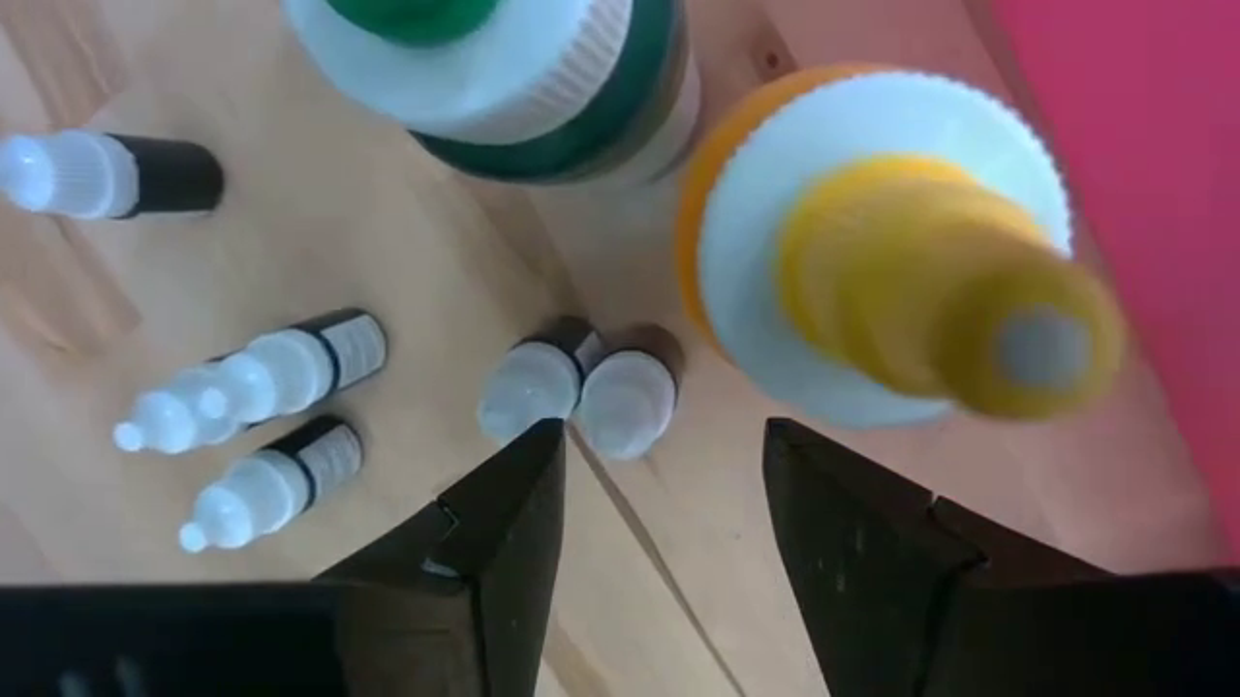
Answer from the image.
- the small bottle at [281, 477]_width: 1.7 centimetres.
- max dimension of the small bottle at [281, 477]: 4.7 centimetres.
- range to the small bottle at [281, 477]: 14.0 centimetres.
